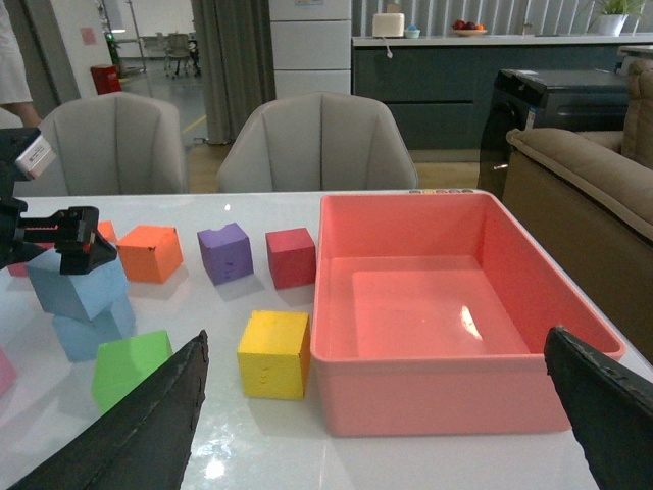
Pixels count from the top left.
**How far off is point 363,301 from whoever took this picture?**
Roughly 0.542 metres from the viewpoint.

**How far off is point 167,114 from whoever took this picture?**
Roughly 1.035 metres from the viewpoint.

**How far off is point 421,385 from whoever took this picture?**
Roughly 0.324 metres from the viewpoint.

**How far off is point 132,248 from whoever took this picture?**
Roughly 0.560 metres from the viewpoint.

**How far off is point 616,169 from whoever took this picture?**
Roughly 1.142 metres from the viewpoint.

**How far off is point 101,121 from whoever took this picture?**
Roughly 1.054 metres from the viewpoint.

